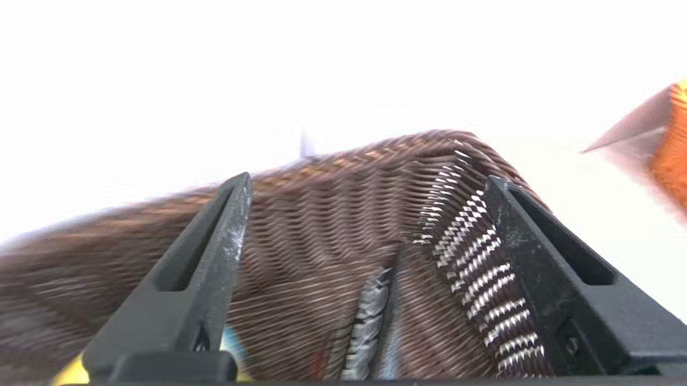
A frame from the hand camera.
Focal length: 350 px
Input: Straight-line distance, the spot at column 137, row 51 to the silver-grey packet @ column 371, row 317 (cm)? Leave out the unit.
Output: 22
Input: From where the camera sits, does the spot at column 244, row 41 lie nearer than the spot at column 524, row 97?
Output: Yes
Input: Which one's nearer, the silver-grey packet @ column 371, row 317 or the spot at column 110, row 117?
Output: spot at column 110, row 117
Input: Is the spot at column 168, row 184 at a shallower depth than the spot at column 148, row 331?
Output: No
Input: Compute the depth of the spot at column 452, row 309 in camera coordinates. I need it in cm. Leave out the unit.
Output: 27
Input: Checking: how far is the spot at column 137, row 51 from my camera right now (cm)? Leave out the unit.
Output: 13
